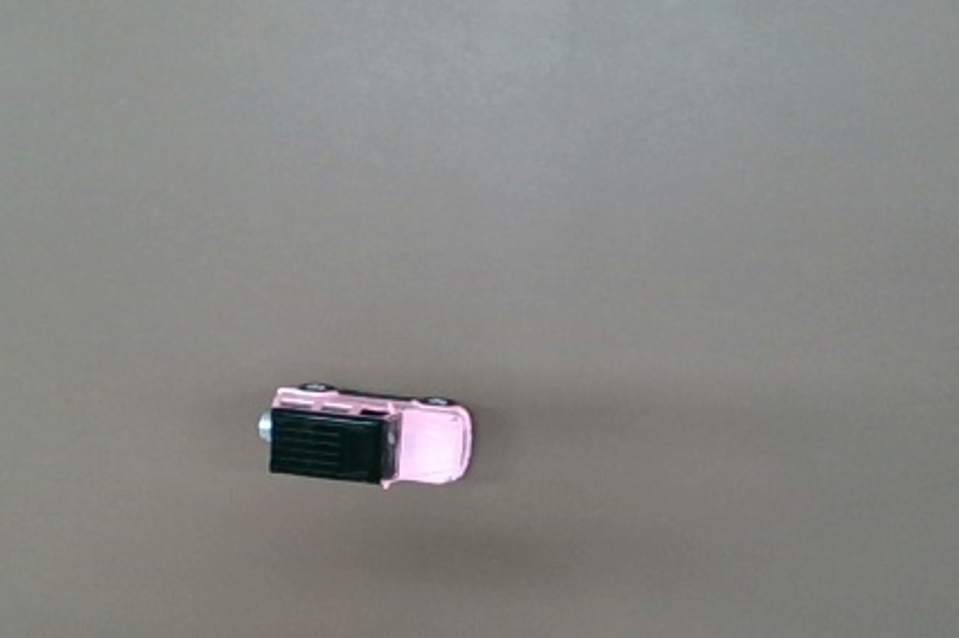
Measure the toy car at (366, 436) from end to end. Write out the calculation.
Actual size ≈ 13.4 cm
Edge pixels: (258, 424), (471, 449)
Size in the image = √((471 − 258)² + (449 − 424)²) = 214 px
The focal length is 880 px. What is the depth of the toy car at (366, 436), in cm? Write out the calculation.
Distance from the camera = focal length × actual size ÷ size in the image = 880 × 13.4 ÷ 214 = 55.1 cm
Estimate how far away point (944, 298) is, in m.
0.52
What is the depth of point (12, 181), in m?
0.56
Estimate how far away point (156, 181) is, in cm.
55.2
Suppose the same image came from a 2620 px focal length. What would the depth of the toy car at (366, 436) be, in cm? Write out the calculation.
Distance from the camera = focal length × actual size ÷ size in the image = 2620 × 13.4 ÷ 214 = 164.1 cm
